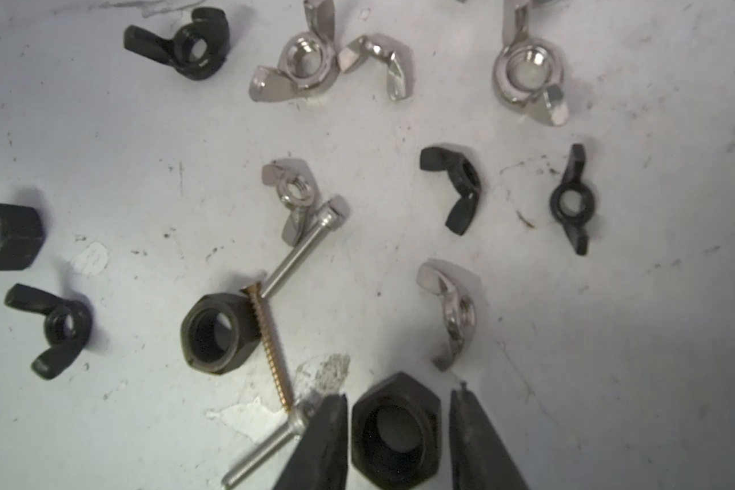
Input: Would sliding the black hex nut at (395, 414) a little rightward in the image bring it nearer to the brass screw at (270, 340)?
Output: No.
Input: Suppose the brass screw at (270, 340) is dragged straight away from the black hex nut at (395, 414). Which way does it move in the camera's view, left or right?
Output: Left.
Input: Turn the image a quarter turn anticlockwise: which of the black hex nut at (395, 414) or the brass screw at (270, 340) is then nearer the left-hand edge?
Output: The brass screw.
